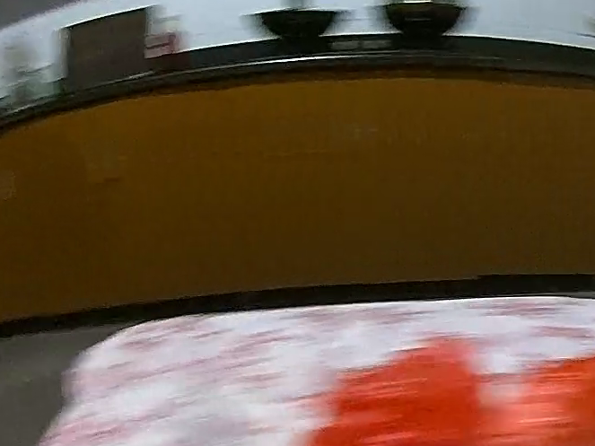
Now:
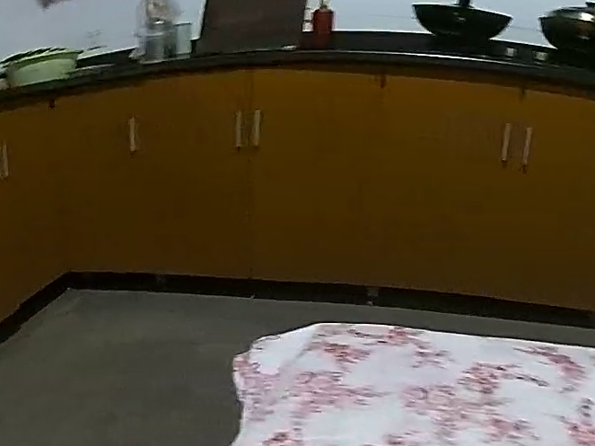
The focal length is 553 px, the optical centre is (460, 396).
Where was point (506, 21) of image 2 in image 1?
[341, 16]
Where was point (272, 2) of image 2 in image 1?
[121, 33]
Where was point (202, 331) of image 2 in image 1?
hidden
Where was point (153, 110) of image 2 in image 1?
[21, 158]
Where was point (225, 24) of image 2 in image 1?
[80, 62]
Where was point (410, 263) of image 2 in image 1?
[276, 263]
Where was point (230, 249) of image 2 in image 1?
[108, 278]
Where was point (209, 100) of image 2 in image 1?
[70, 139]
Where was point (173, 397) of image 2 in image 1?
hidden
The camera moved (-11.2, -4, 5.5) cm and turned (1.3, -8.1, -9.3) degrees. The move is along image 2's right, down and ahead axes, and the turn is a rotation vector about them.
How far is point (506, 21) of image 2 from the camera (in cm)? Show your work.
In image 1: (341, 16)
Lens distortion: too large to triangulate
Depth by eye ≈ 141.2 cm
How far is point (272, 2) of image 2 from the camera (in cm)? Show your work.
In image 1: (121, 33)
Lens distortion: too large to triangulate
Depth by eye ≈ 153.4 cm
